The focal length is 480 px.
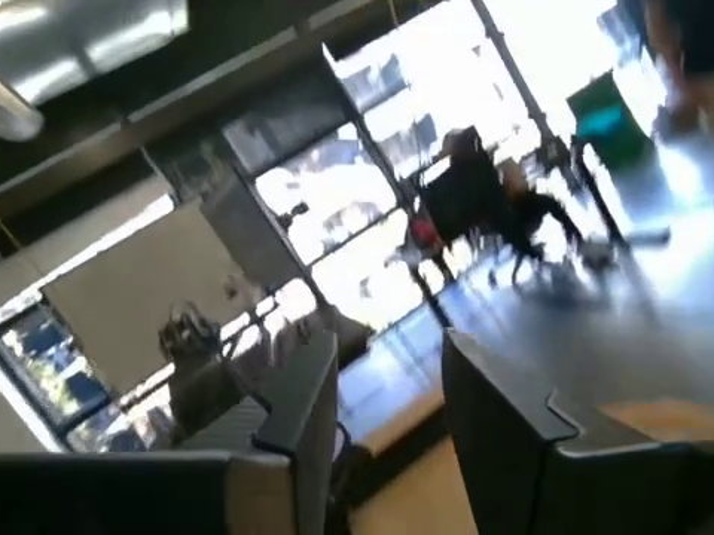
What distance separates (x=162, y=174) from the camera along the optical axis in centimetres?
355.6

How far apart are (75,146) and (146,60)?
80.2 cm

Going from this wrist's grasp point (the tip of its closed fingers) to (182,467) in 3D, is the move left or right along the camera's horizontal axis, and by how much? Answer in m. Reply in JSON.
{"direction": "left", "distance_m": 0.020}

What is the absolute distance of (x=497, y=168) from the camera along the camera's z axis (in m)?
2.785

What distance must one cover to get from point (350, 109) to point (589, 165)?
1825 mm

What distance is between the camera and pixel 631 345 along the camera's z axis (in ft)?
7.689

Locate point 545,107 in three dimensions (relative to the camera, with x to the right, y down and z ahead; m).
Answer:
(1.482, -1.263, 3.839)

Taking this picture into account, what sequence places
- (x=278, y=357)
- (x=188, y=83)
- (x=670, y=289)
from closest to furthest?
(x=278, y=357)
(x=670, y=289)
(x=188, y=83)

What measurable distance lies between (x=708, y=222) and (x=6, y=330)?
4.628 meters

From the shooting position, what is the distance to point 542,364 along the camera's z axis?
103.04 inches

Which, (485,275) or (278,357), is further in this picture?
(485,275)

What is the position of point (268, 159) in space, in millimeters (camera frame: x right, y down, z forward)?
(-692, -840, 3744)

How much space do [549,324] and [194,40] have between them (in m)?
3.154

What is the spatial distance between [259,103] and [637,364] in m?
3.053

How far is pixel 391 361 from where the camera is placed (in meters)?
3.605

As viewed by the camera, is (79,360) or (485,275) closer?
(79,360)

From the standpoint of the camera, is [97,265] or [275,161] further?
[275,161]

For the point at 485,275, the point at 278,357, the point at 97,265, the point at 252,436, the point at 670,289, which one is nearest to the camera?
the point at 252,436

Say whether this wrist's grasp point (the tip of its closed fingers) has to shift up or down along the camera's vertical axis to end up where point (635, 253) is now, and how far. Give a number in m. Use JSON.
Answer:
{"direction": "up", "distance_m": 0.111}

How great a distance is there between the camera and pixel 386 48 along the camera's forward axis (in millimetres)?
3743

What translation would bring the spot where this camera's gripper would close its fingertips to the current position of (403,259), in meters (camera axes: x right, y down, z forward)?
(0.272, -0.068, 2.807)

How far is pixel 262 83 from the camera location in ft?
12.148

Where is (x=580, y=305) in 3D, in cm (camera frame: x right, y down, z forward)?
(134.4, 22.8, 292.8)

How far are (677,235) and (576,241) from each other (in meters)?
0.601

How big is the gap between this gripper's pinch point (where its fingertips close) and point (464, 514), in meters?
0.682

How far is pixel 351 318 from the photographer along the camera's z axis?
1.373 m

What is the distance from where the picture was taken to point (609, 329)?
100.52 inches
